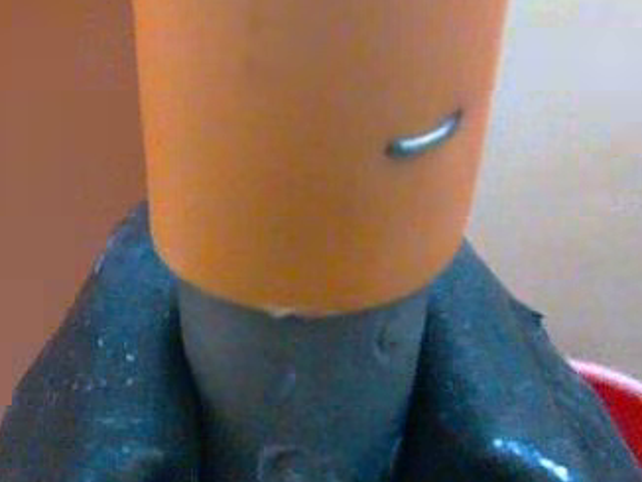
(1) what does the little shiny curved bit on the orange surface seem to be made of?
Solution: it looks like it's made of metal, kind of like a staple.
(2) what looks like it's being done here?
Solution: holding or handling an orange tube
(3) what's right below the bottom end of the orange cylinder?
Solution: a narrower dark grey cylinder
(4) The point at (564, 103) vs the point at (465, 420): is the first one nearer the camera?
Solution: no
(5) How far do you reckon the point at (128, 305) is from the broom handle near (329, 8)? No need to be exact.
Solution: about 1 in
(6) What's the depth of the point at (138, 280) in this frame? No need to be exact.
Solution: about 3 in
(7) Estimate depth: the broom handle near (329, 8). No need to be exact.
Solution: about 2 in
